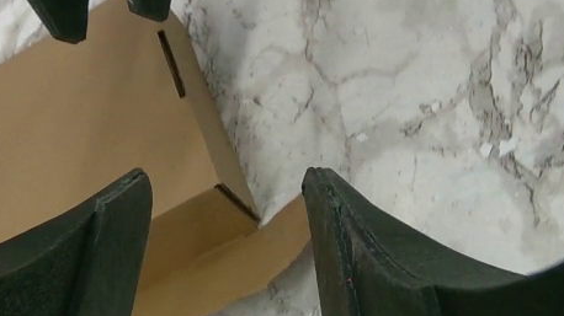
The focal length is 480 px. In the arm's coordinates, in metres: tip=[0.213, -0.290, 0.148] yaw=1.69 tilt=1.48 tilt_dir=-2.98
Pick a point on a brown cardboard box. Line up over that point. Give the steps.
Brown cardboard box: pixel (8, 153)
Going straight down, the gripper lands at: (334, 287)
Offset right in the picture ≈ -0.180 m
Offset up in the picture ≈ 0.083 m
Picture right, in the arm's axes = (cos(yaw), sin(yaw)) = (cos(1.69), sin(1.69)) = (-0.119, 0.993)
Picture up, in the arm's axes = (-sin(yaw), cos(yaw)) = (-0.993, -0.119)
Move = offset right * picture right + offset up * picture up = -0.180 * (-0.119, 0.993) + 0.083 * (-0.993, -0.119) = (-0.061, -0.189) m
Goal = tip + move = (0.213, -0.290) + (-0.061, -0.189) = (0.152, -0.479) m
Distance to move = sqrt((-0.061)^2 + (-0.189)^2) = 0.199 m
Lined up to begin with (within 0.02 m)? 0.199 >= 0.02, so no
